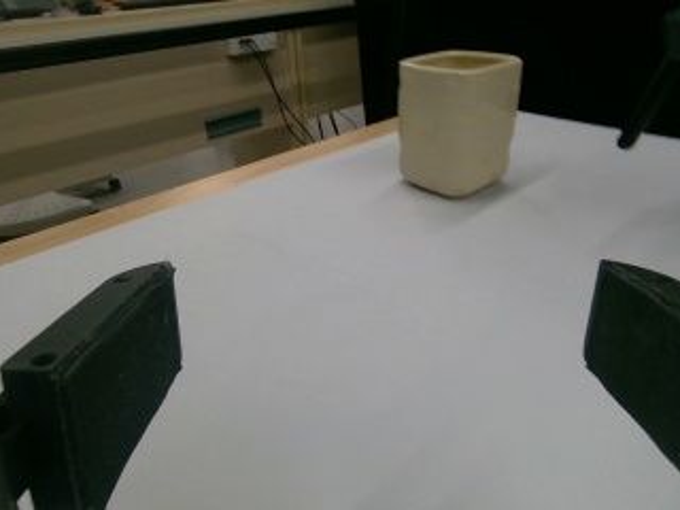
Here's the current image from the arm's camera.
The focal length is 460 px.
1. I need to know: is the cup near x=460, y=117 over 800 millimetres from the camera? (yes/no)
No.
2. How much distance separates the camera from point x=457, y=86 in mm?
352
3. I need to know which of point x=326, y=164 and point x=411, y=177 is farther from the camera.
point x=326, y=164
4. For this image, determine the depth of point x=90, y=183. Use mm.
2023
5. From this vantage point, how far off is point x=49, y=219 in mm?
1642
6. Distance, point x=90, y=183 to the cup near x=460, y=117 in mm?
2063
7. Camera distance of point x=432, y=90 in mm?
366
